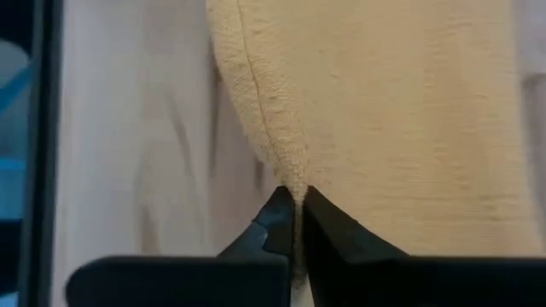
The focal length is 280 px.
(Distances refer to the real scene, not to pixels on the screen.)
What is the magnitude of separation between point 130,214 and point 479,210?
0.759 feet

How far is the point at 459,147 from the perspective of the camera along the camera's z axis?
0.623 ft

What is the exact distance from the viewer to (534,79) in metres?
0.201

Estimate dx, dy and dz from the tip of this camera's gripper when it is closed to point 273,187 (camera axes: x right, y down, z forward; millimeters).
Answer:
(-9, 4, 75)

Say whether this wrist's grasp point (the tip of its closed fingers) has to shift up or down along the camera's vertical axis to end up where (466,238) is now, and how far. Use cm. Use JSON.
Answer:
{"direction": "down", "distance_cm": 3.8}

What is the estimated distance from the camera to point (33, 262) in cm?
17.1

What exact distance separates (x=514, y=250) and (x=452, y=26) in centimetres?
16.1

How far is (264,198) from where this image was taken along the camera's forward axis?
18.3 cm

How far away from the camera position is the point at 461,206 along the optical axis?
0.607 ft

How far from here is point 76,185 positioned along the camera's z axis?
0.581 feet

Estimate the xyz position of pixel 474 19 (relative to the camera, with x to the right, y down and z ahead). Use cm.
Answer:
(15.1, -9.9, 20.3)

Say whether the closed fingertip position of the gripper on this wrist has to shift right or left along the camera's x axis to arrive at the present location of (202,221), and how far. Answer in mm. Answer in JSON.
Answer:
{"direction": "left", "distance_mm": 55}

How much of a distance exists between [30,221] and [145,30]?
14.4 cm

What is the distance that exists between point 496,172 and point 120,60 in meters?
0.269

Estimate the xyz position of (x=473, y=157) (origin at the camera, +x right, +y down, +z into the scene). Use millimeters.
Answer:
(140, 3, 190)

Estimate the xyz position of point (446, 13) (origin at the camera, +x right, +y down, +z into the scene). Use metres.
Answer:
(0.129, -0.103, 0.202)

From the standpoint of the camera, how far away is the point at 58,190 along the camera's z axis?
0.176 m

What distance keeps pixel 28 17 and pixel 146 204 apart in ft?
0.490

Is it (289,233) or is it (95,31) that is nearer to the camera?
(289,233)

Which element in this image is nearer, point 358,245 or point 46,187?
point 358,245

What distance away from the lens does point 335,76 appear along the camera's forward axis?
0.188 m

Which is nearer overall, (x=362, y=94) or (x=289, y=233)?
(x=289, y=233)

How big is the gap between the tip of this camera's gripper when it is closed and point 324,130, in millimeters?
85

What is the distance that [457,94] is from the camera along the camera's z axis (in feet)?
0.638

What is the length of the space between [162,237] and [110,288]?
155 millimetres
